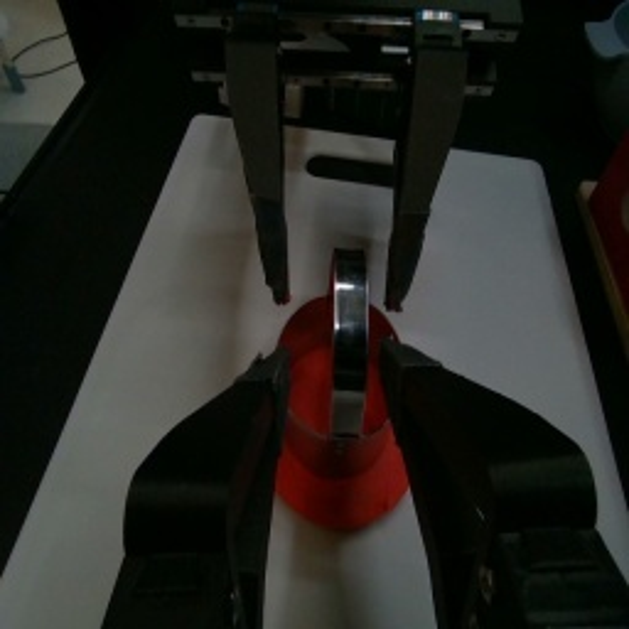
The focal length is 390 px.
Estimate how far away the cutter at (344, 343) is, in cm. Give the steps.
Physical span ≈ 1.3 cm
Edge pixels: (332, 343), (367, 343)
Span in pixels = 367 - 332 = 35 px
Distance from the camera = focal length × physical span / span in pixels = 390 × 1.3 / 35 = 14.5 cm
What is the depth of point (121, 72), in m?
0.39
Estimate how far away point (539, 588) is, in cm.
6.4
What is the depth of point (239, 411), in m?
0.10
